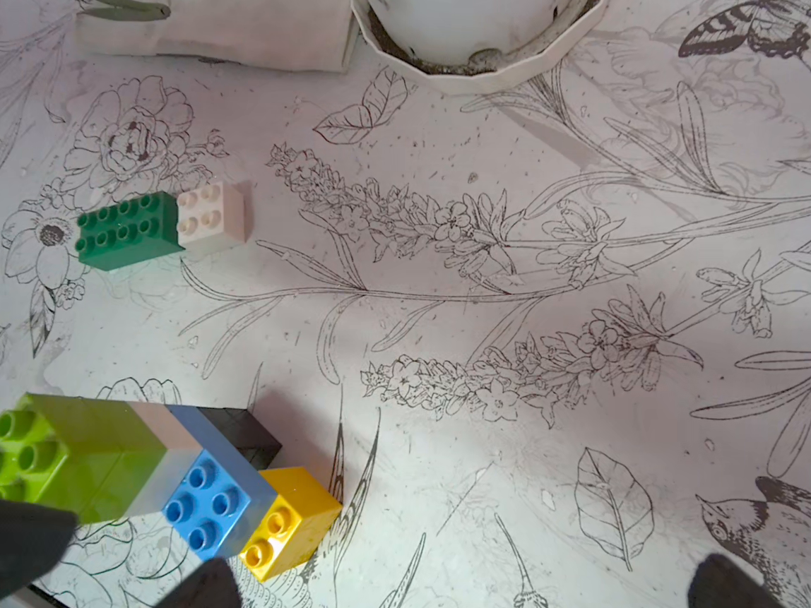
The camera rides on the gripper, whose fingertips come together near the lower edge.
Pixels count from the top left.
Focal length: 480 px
Query: Is the square white brick @ column 212, row 219 right of the gripper or left of it? Reply in plain English.
Result: In the photo, the square white brick @ column 212, row 219 is found to the left of the gripper.
Query: What is the depth gap between the gripper fingertips and the yellow brick @ column 297, row 522, along the approach direction only? Report lengths in inches. Reply in plain English.
Result: Ignoring sideways offset, the yellow brick @ column 297, row 522 is ahead of the fingertips along the gripper's pointing direction by 3.5 inches.
Query: After a 4 inches push forward along its pointing axis, is the end effector still shy of the square white brick @ column 212, row 219?
Result: Yes
Query: How much lateral travel brings the tool tip in line with the yellow brick @ column 297, row 522? Report lengths in inches. Reply in plain English.
Result: The off-center distance of the yellow brick @ column 297, row 522 from the gripper centerline is 2.9 inches to the left.
